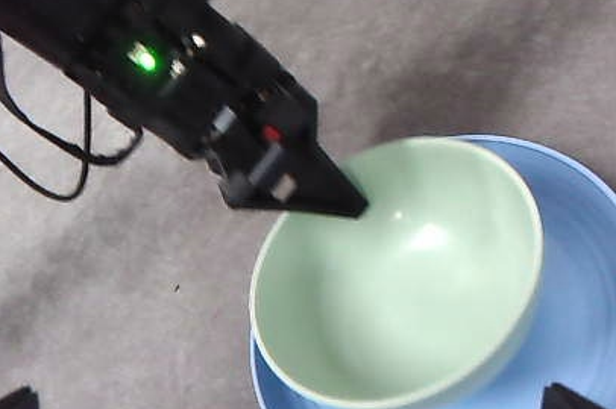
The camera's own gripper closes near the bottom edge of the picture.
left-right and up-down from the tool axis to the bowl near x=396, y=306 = 0.055 metres to the right, then 0.086 metres down
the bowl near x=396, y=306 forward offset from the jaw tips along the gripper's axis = 0.212 metres
